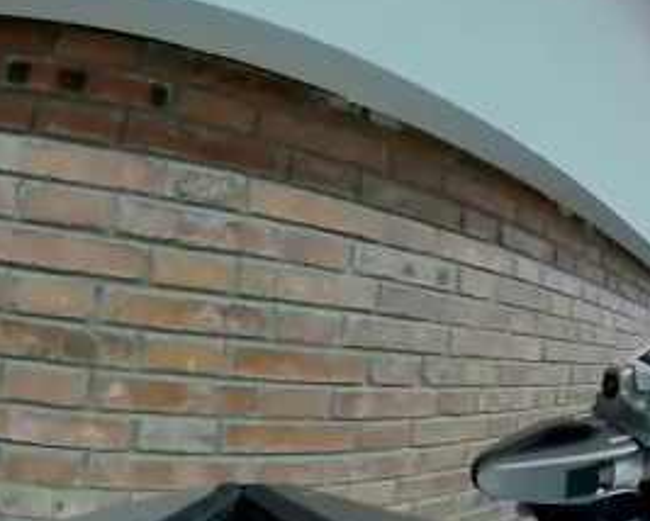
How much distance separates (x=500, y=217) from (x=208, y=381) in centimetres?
67.8

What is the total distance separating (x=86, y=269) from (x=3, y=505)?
36.1 centimetres

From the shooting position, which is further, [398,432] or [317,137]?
[398,432]

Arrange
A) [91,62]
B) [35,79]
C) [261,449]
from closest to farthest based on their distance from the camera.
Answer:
1. [35,79]
2. [91,62]
3. [261,449]

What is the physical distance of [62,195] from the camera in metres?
0.39

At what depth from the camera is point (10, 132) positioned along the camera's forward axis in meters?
0.35

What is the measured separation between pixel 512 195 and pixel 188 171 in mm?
694

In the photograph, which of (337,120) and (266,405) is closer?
(266,405)

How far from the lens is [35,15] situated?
327mm

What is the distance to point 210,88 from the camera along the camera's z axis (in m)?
0.49

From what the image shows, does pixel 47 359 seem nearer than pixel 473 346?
Yes

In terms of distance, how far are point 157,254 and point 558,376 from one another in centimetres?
103.4

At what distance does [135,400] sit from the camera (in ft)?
1.36

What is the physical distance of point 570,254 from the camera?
962mm

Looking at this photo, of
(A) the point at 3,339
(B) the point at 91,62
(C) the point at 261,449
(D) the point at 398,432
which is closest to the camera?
(A) the point at 3,339

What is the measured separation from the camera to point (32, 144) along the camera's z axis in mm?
368

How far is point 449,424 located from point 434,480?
123 mm

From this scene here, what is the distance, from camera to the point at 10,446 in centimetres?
32.2

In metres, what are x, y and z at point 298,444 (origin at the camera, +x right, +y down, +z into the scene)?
(-0.033, 0.288, 0.535)

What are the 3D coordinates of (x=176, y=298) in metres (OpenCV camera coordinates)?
(-0.194, 0.048, 0.453)

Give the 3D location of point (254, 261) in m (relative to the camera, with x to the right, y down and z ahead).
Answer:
(-0.098, 0.001, 0.512)

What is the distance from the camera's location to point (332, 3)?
434 mm

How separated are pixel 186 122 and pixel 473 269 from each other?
1.932 feet
